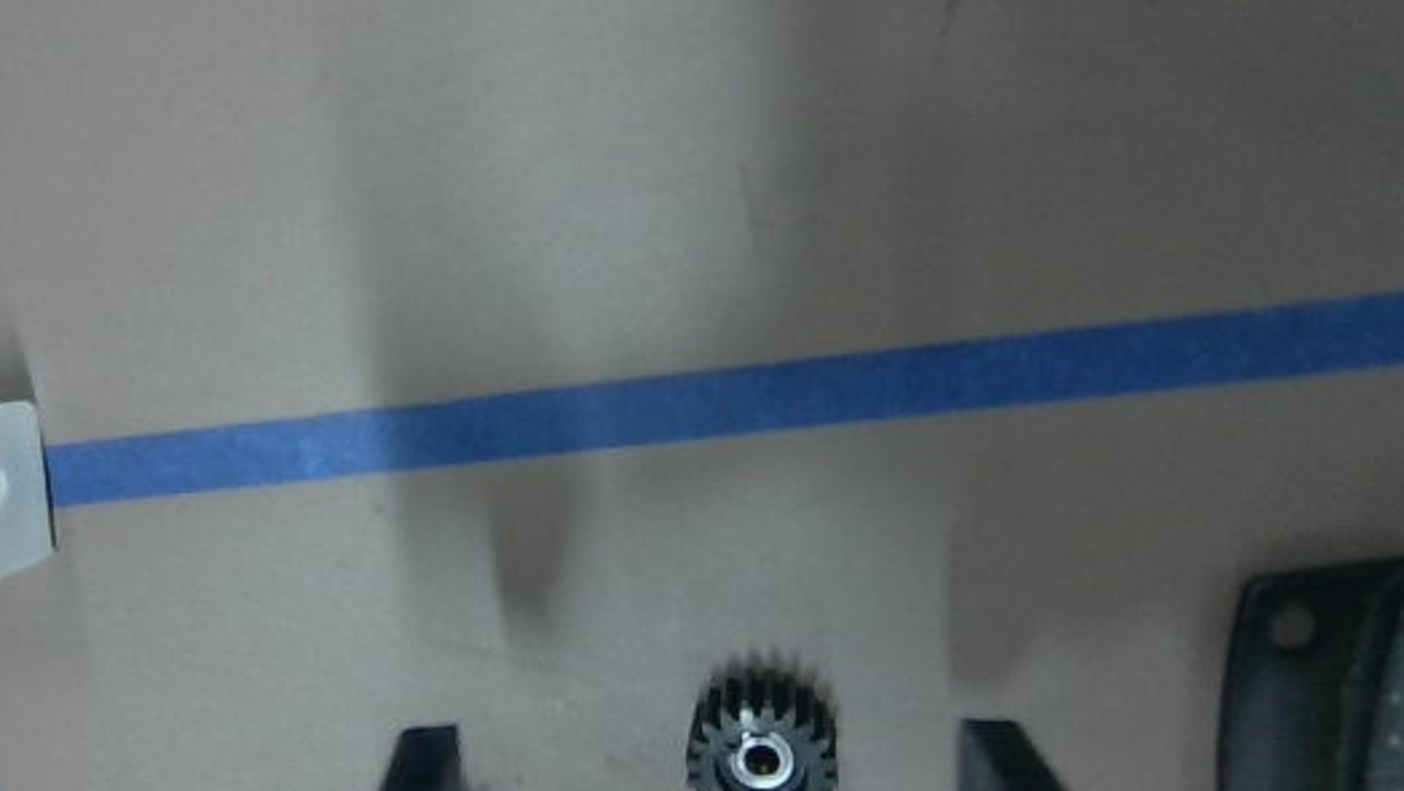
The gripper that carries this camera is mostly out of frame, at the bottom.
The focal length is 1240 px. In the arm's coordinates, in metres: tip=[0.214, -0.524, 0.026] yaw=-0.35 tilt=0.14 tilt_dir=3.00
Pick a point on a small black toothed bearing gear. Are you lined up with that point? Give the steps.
Small black toothed bearing gear: at (759, 746)
Going straight down, the gripper lands at: (716, 705)
Offset right in the image ≈ 0.007 m
Offset up in the image ≈ -0.006 m
Image right, in the arm's axes = (cos(yaw), sin(yaw)) = (cos(-0.35), sin(-0.35)) = (0.939, -0.343)
Image up, in the arm's axes = (-sin(yaw), cos(yaw)) = (0.343, 0.939)
Move = offset right * image right + offset up * image up = 0.007 * (0.939, -0.343) + (-0.006) * (0.343, 0.939) = (0.005, -0.008) m
New position = tip + move = (0.214, -0.524) + (0.005, -0.008) = (0.219, -0.532) m
Length of the move = sqrt(0.005^2 + (-0.008)^2) = 0.009 m
Lined up (within 0.02 m)? 0.009 < 0.02, so yes
